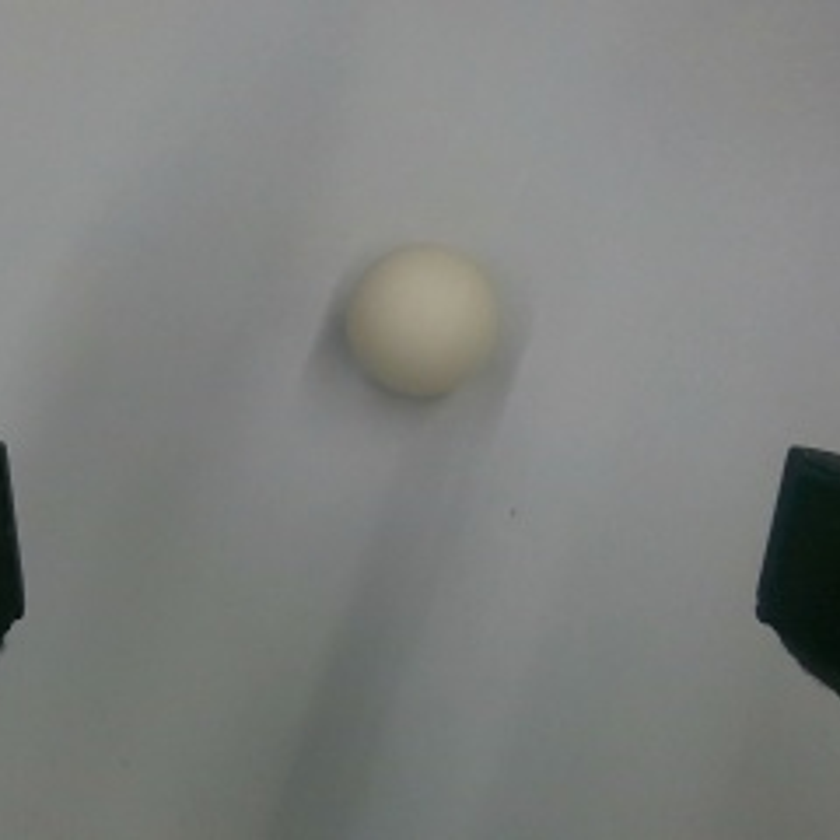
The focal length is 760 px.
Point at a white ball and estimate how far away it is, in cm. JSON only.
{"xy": [421, 306], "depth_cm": 19.3}
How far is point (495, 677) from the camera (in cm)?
20.7
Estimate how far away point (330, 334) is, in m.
0.239
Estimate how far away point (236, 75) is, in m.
0.268
